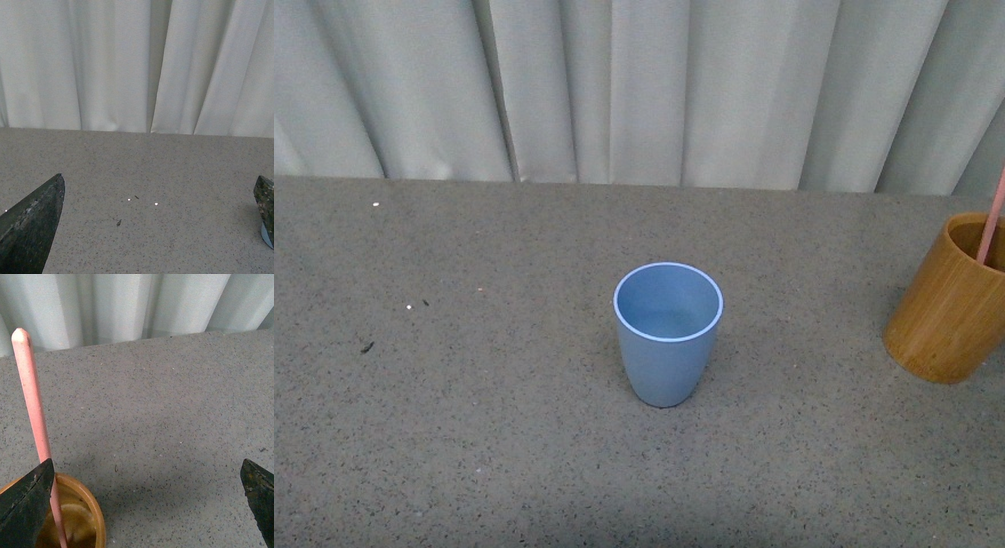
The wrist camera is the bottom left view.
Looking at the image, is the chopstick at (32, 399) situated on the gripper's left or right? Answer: left
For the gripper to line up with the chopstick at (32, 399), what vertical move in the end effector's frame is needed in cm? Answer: up 2.0
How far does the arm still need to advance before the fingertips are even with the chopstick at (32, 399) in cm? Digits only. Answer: 2.4
